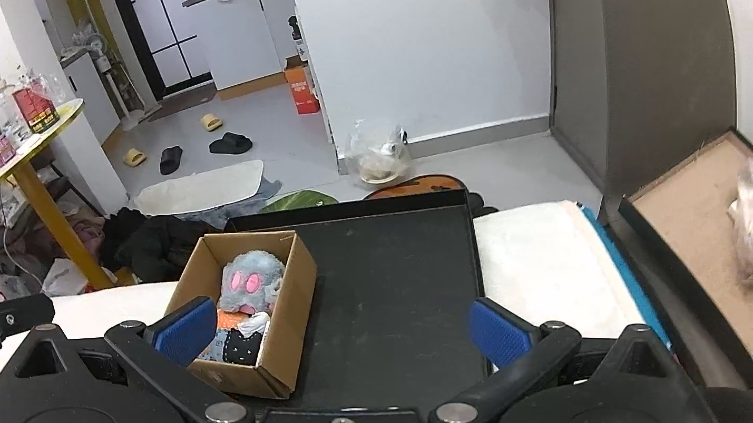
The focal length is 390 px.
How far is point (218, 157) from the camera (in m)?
1.884
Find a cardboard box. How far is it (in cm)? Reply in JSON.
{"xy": [271, 377], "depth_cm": 37.9}
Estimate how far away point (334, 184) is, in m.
1.508
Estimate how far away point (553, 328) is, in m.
0.086
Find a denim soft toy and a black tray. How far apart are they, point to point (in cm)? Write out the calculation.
Denim soft toy: at (251, 284), depth ≈ 48.1 cm
Black tray: at (400, 280), depth ≈ 51.4 cm
Offset across the image ≈ 19.2 cm
Depth offset = 51.4 - 48.1 = 3.3 cm
Total distance = sqrt(offset across the image^2 + depth offset^2) = sqrt(19.2^2 + 3.3^2) = 19.5 cm
